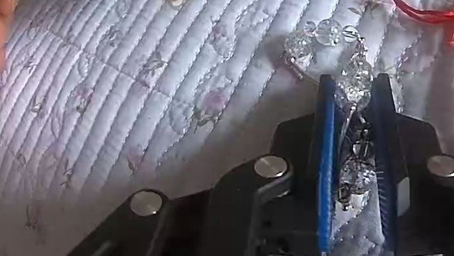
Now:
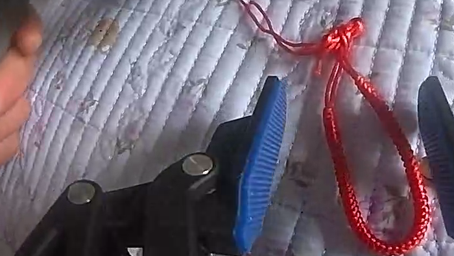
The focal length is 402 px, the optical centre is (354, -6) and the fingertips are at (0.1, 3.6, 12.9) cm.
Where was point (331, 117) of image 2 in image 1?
out of view
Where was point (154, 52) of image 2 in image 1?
[242, 11]
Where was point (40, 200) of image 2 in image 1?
[81, 178]
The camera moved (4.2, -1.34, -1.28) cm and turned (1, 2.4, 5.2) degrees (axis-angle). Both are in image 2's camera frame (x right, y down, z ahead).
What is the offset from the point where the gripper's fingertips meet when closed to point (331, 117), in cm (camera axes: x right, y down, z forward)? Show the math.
Match in image 1: out of view, so can't triangulate
Estimated depth ≈ 13.1 cm
Right of the camera ≈ -0.8 cm
Down from the camera ≈ 4.2 cm
Offset = (right, down, depth) - fingertips = (-0.8, 4.2, 13.1) - (0.1, 3.6, 12.9) = (-0.9, 0.6, 0.2) cm
Would closing now pinch that exact spot? yes
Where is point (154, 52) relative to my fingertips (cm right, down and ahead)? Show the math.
Match in image 1: (242, 11)
Lens distortion: too large to triangulate
Estimated depth ≈ 16.8 cm
Right of the camera ≈ -9.3 cm
Down from the camera ≈ 2.7 cm
Offset = (right, down, depth) - fingertips = (-9.3, 2.7, 16.8) - (0.1, 3.6, 12.9) = (-9.4, -0.9, 3.9) cm
Would closing now pinch that exact spot? no
